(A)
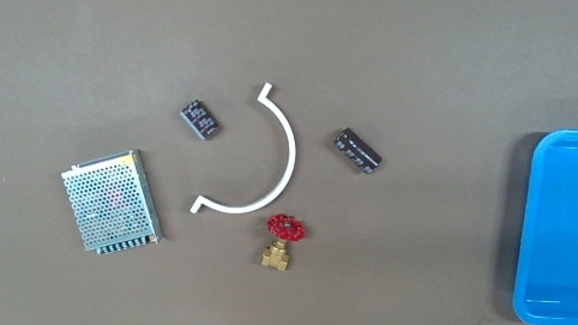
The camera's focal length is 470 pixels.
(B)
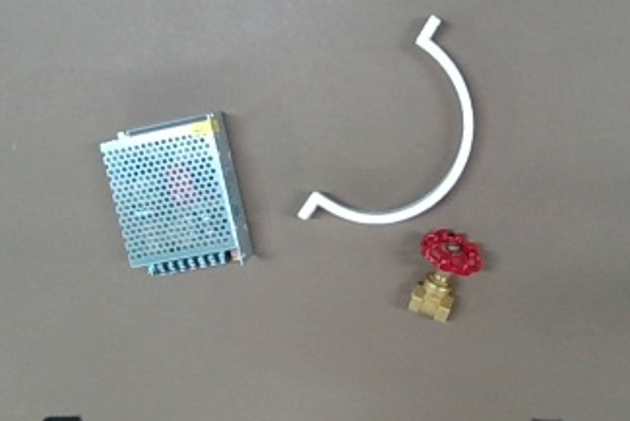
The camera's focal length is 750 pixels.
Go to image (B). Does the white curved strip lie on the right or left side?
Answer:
Right.
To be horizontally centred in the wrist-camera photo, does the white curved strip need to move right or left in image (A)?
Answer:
Right.
